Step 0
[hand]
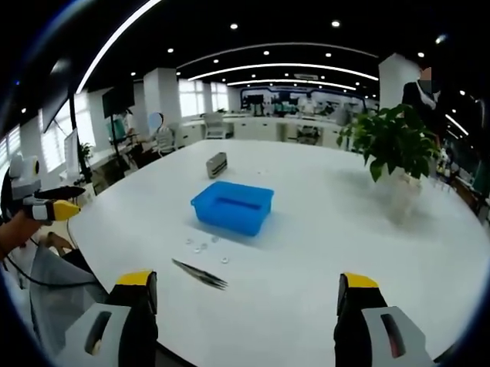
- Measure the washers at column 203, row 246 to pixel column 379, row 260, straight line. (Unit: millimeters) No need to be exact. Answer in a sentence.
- I'd say 372 millimetres.
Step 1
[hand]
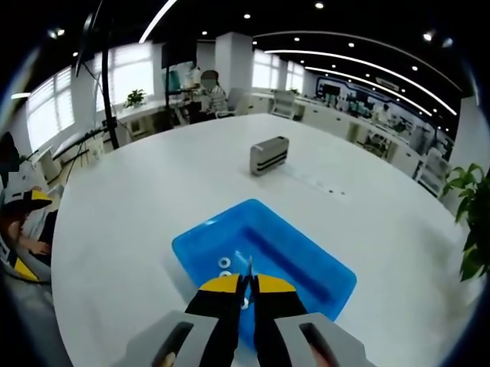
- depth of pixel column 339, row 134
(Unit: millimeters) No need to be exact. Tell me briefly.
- Around 2045 millimetres.
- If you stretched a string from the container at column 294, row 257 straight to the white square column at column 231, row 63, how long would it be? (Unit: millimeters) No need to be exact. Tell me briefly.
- Approximately 4316 millimetres.
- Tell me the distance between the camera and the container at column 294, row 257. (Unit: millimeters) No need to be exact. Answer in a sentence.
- It's 177 millimetres away.
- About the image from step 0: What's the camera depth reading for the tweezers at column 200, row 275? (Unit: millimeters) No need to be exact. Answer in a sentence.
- The tweezers at column 200, row 275 sit about 243 millimetres away.
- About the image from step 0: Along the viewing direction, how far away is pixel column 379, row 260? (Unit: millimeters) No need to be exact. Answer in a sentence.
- I'd say 219 millimetres.
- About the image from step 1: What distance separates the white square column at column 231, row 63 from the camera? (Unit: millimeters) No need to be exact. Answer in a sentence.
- It's about 3207 millimetres away.
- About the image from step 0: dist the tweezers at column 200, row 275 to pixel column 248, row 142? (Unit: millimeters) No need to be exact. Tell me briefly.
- About 938 millimetres apart.
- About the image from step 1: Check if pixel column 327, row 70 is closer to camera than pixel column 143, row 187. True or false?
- false
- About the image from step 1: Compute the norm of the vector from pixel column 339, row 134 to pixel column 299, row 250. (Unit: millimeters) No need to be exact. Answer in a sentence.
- That's roughly 2440 millimetres.
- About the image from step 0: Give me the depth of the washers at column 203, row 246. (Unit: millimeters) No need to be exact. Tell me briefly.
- Maybe 305 millimetres.
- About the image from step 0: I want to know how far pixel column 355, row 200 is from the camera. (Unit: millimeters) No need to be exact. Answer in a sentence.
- It's roughly 416 millimetres from the lens.
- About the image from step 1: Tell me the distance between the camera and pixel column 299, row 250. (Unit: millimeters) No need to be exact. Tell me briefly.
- Roughly 170 millimetres from the viewpoint.
